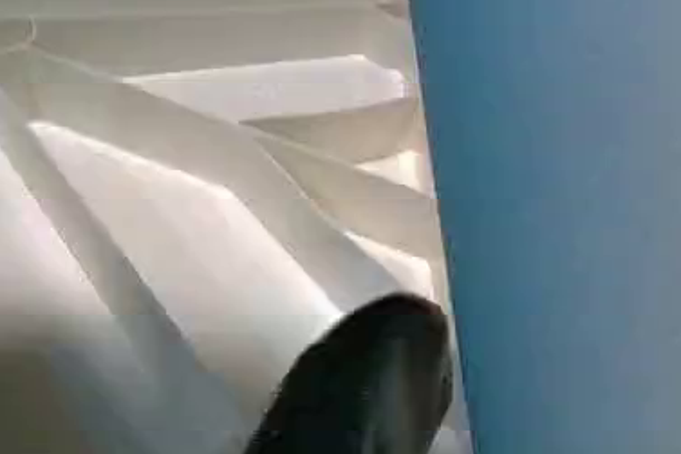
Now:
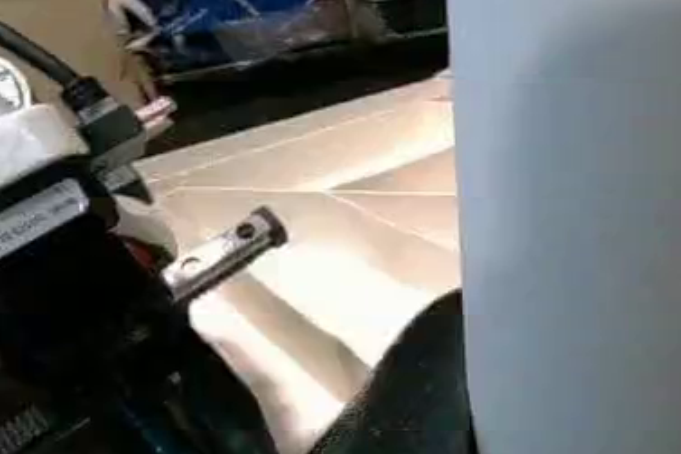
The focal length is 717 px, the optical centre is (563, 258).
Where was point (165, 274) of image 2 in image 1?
out of view
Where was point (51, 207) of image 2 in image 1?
out of view
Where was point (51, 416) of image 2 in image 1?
out of view
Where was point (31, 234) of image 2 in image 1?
out of view
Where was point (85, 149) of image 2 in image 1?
out of view
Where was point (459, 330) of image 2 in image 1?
on the gripper
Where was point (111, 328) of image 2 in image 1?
out of view
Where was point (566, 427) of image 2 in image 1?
out of view
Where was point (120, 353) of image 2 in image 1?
out of view
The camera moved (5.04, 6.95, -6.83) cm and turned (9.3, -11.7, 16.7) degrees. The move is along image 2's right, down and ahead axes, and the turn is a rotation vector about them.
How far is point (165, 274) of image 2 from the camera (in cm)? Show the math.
Match in image 1: out of view, so can't triangulate
Depth by eye ~ 24.6 cm
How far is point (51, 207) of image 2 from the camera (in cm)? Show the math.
Match in image 1: out of view, so can't triangulate
Depth by eye ~ 20.1 cm
